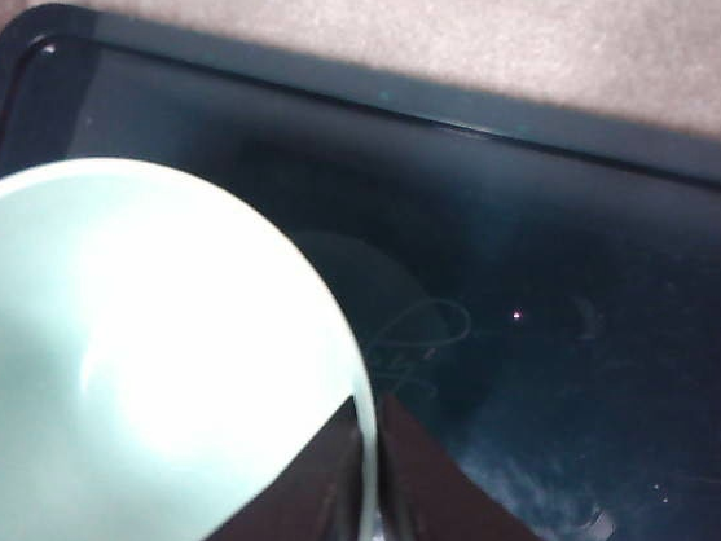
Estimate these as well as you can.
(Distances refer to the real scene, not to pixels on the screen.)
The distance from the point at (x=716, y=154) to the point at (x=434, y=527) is 11.6 cm.
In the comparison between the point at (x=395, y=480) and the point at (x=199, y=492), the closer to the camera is the point at (x=395, y=480).
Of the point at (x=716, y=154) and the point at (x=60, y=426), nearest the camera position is the point at (x=716, y=154).
